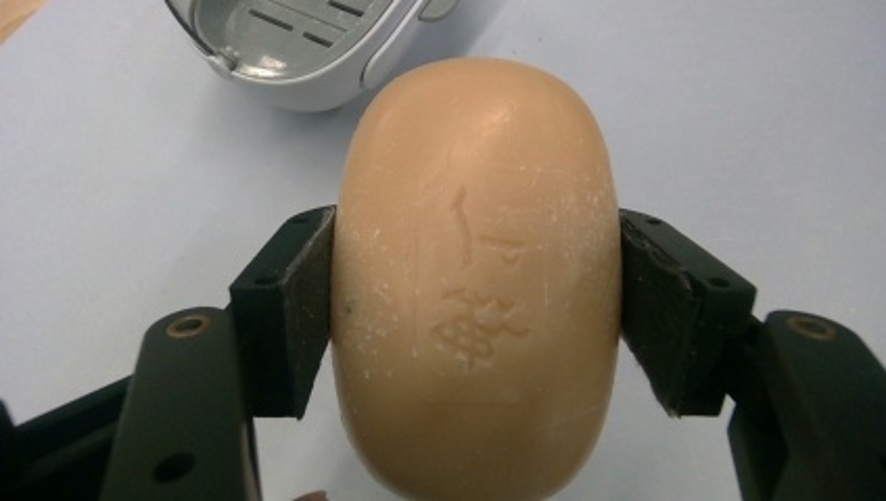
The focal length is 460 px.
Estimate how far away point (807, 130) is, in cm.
20.3
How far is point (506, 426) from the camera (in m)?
0.077
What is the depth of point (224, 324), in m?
0.070
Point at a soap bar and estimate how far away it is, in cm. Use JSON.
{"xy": [477, 255], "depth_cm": 7.5}
